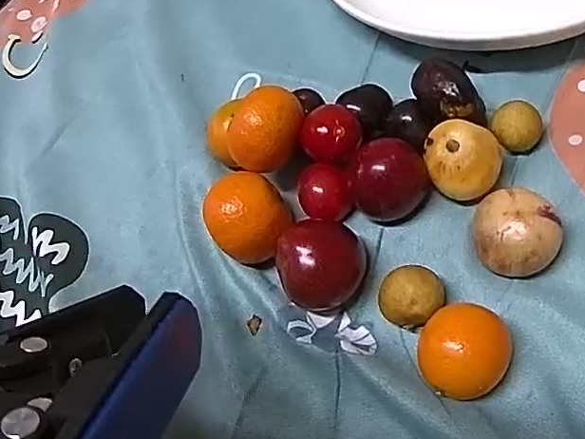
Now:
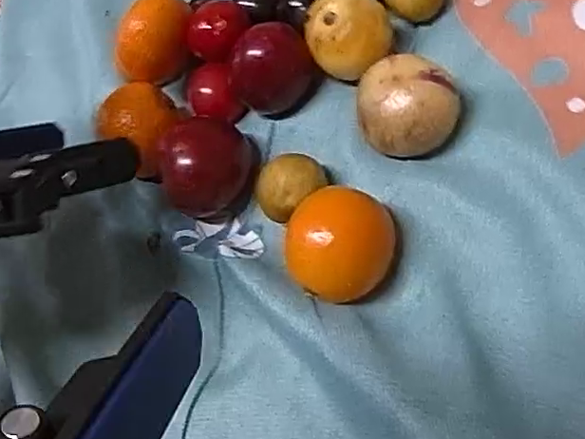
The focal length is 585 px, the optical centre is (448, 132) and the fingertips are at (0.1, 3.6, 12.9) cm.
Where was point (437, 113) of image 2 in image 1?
[549, 245]
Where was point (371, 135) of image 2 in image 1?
[490, 258]
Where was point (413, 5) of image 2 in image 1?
[519, 138]
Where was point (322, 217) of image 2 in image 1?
[455, 329]
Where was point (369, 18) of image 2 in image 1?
[489, 151]
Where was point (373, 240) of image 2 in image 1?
[496, 350]
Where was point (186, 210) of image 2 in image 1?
[302, 303]
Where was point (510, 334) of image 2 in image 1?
out of view
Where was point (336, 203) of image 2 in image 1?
[466, 317]
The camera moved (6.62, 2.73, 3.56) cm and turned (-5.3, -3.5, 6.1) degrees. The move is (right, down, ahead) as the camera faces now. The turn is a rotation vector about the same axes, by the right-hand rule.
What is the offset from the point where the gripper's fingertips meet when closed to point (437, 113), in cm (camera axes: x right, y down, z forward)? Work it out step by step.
Match in image 1: (549, 245)
Lens distortion: small
Without the rotation = (549, 245) rotated by (5.3, 3.5, -6.1) degrees = (593, 178)
Shift in x = 593 - 437 = 156 px
Pixels from centre = 593 - 448 = 145 px
Depth = (focal length × move right - pixels from centre × move ahead) / shift = (585 × 6.62 - 145 × 3.56) / 156 = (3872.7 - 516.2) / 156 = 3356.5 / 156 = 21.5 cm
Right of the camera = (x - centre x) × depth / focal length = (437 - 448) × 21.5 / 585 = -0.4 cm
Down from the camera = (y - centre y) × depth / focal length = (113 - 132) × 21.5 / 585 = -0.7 cm
Offset = (right, down, depth) - fingertips = (-0.4, -0.7, 21.5) - (0.1, 3.6, 12.9) = (-0.5, -4.3, 8.6) cm
Between the fingers? no
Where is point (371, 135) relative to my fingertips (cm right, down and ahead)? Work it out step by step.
Match in image 1: (490, 258)
Lens distortion: small
Without the rotation = (490, 258) rotated by (5.3, 3.5, -6.1) degrees = (535, 196)
Shift in x = 535 - 371 = 164 px
Pixels from centre = 535 - 448 = 87 px
Depth = (focal length × move right - pixels from centre × move ahead) / shift = (585 × 6.62 - 87 × 3.56) / 164 = (3872.7 - 309.72) / 164 = 3562.98 / 164 = 21.7 cm
Right of the camera = (x - centre x) × depth / focal length = (371 - 448) × 21.7 / 585 = -2.9 cm
Down from the camera = (y - centre y) × depth / focal length = (135 - 132) × 21.7 / 585 = 0.1 cm
Offset = (right, down, depth) - fingertips = (-2.9, 0.1, 21.7) - (0.1, 3.6, 12.9) = (-3.0, -3.5, 8.8) cm
Between the fingers? no
